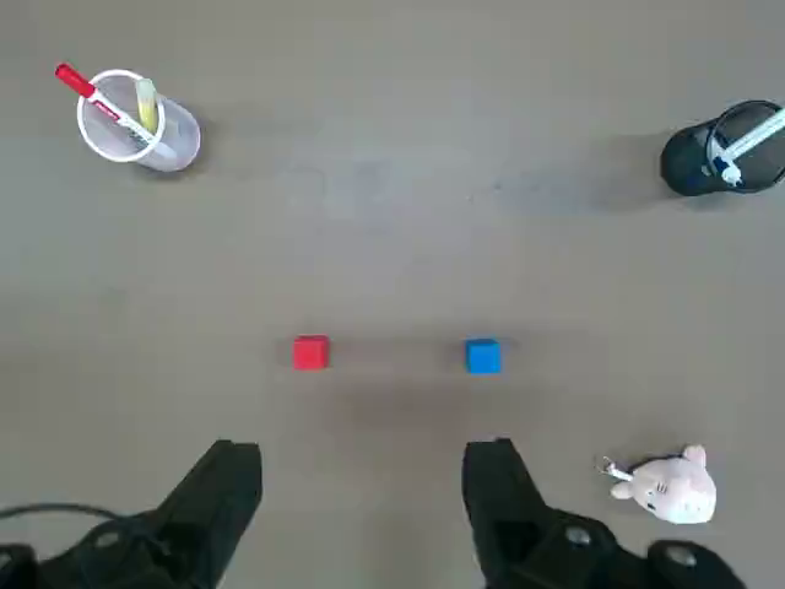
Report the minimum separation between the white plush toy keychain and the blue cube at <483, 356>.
0.194 m
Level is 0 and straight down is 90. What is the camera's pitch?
84°
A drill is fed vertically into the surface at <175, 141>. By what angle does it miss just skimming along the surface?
2°
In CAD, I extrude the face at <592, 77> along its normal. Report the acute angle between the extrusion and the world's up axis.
0°
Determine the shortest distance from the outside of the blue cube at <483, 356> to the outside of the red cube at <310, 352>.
0.167 m
